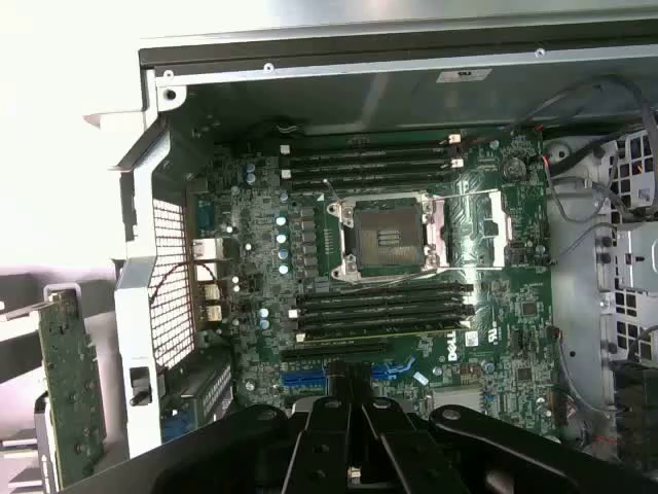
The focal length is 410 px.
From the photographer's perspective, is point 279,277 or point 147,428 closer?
point 147,428

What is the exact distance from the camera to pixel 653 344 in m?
0.329

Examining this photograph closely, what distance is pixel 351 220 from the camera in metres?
0.351

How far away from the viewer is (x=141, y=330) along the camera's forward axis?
20.2 centimetres

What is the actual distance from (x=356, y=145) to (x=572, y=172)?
206 mm

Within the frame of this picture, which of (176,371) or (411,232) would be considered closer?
(176,371)

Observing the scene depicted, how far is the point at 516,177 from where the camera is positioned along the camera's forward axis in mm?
351

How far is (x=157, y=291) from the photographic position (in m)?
0.235

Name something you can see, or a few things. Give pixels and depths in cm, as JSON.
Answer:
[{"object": "CPU socket", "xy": [390, 235], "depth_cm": 35.2}, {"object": "gpu", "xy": [71, 395], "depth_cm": 30.8}]

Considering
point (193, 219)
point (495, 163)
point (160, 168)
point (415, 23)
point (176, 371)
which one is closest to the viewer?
point (415, 23)

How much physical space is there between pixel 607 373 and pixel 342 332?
0.255 meters

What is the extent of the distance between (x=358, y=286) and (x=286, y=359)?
8.8 cm

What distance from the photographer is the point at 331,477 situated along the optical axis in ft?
0.238

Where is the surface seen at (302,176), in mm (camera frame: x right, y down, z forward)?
(-22, -65, 347)

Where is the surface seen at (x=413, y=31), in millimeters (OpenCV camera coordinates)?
(43, -110, 200)

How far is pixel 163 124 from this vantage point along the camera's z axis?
8.36 inches

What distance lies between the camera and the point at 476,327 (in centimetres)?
35.8

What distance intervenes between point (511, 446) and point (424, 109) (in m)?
0.267
